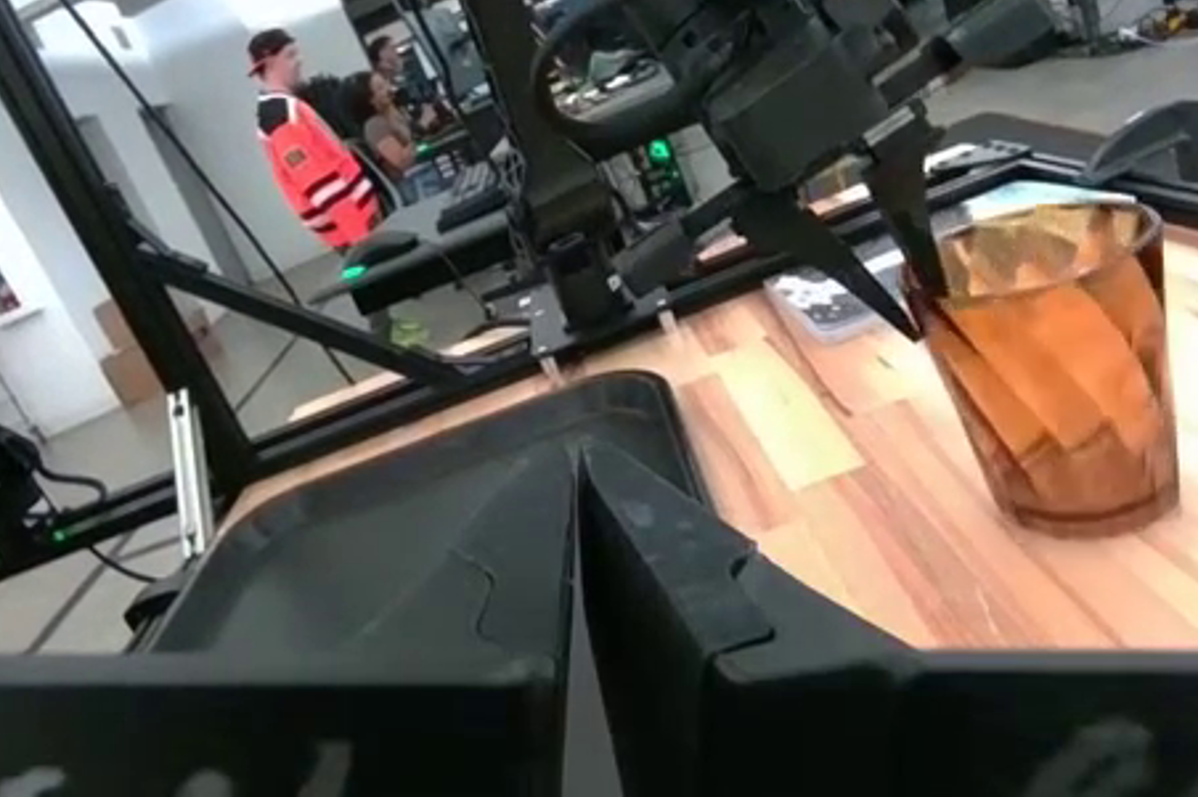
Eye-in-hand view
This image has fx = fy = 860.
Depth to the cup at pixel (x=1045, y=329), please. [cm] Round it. 30 cm.
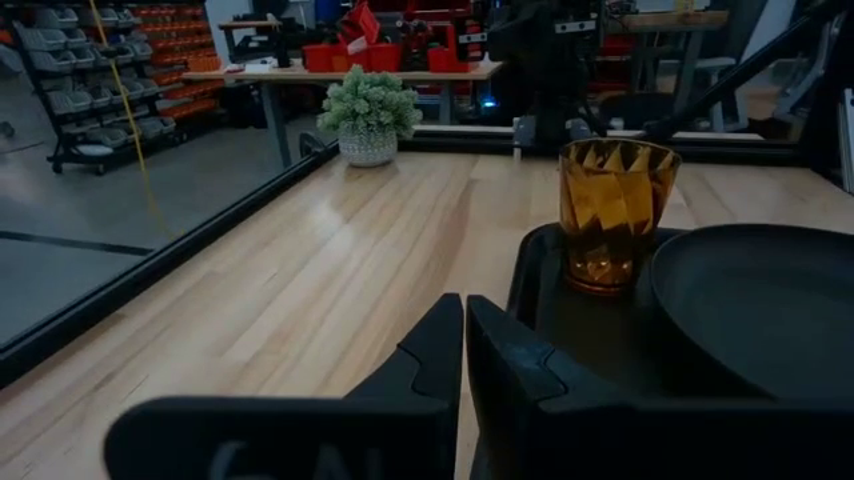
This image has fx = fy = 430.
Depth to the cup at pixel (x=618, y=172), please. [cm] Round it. 31 cm.
